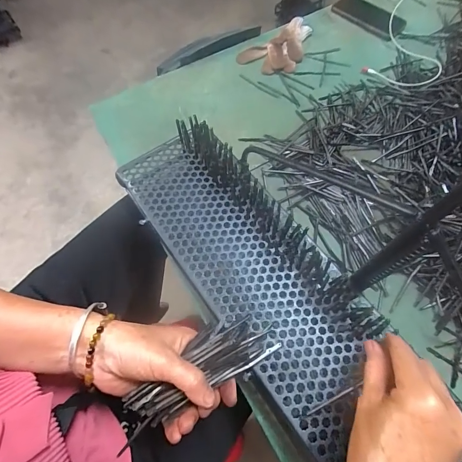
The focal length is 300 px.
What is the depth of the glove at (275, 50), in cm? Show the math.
Opposite edges: (236, 61), (303, 19)
Actual size ≈ 16.9 cm
Size in pixels = sqrt((303 - 236)^2 + (61 - 19)^2) = 79 px
Depth = focal length * actual size / size in pixels = 300 * 16.9 / 79 = 64.2 cm
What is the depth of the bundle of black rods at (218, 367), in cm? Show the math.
Opposite edges: (122, 421), (272, 326)
Actual size ≈ 16.7 cm
Size in pixels = sqrt((272 - 122)^2 + (421 - 326)^2) = 178 px
Depth = focal length * actual size / size in pixels = 300 * 16.7 / 178 = 28.1 cm
